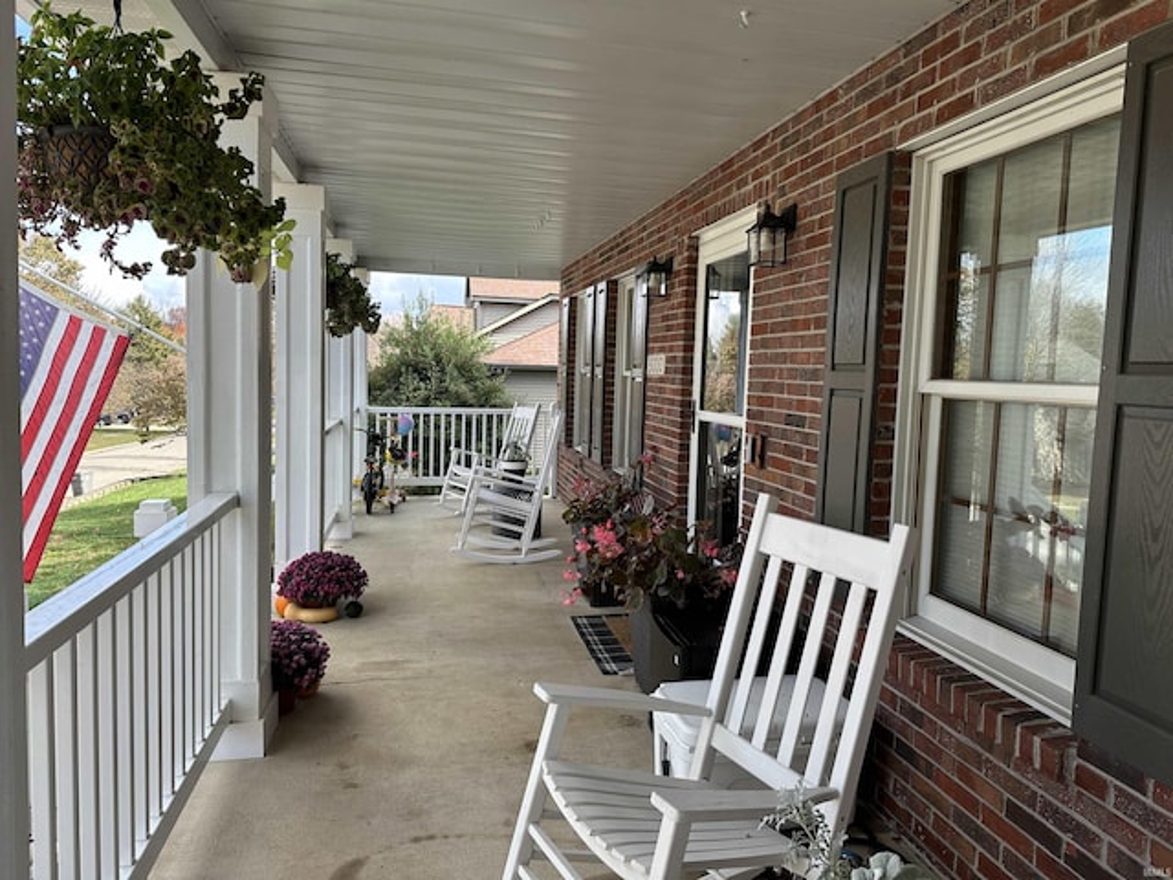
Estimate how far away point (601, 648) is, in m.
3.88
